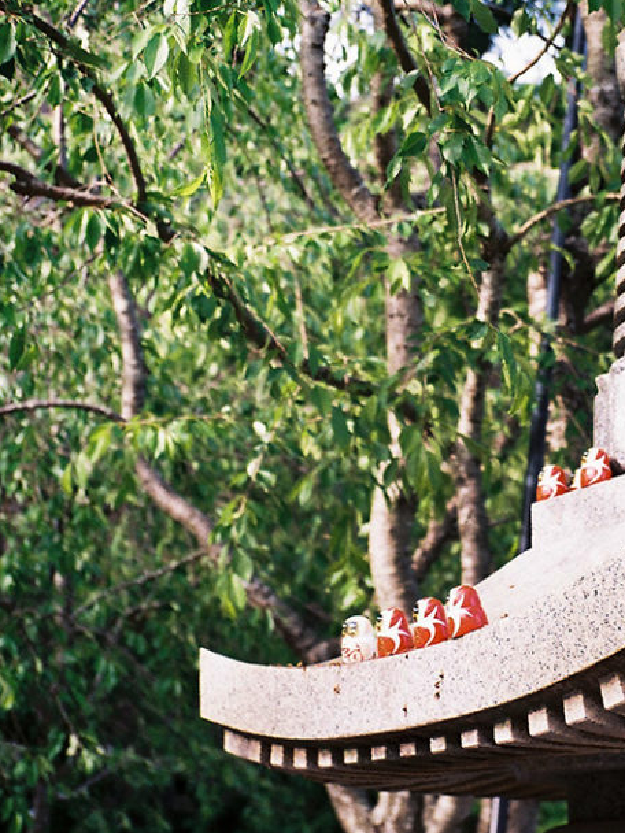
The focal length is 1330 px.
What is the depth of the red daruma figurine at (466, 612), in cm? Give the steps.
Edge pixels: (454, 588), (470, 633)
Real size ≈ 9.4 cm
Size in the image = √((470 - 454)² + (633 - 588)²) = 48 px
Distance from the camera = focal length · real size / size in the image = 1330 · 9.4 / 48 = 260.5 cm
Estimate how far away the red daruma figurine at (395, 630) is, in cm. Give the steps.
Edge pixels: (395, 608), (395, 655)
Real size ≈ 9.8 cm
Size in the image = 655 - 608 = 47 px
Distance from the camera = focal length · real size / size in the image = 1330 · 9.8 / 47 = 277.3 cm
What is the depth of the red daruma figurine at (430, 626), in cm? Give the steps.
Edge pixels: (430, 597), (430, 646)
Real size ≈ 9.9 cm
Size in the image = 646 - 597 = 49 px
Distance from the camera = focal length · real size / size in the image = 1330 · 9.9 / 49 = 268.7 cm
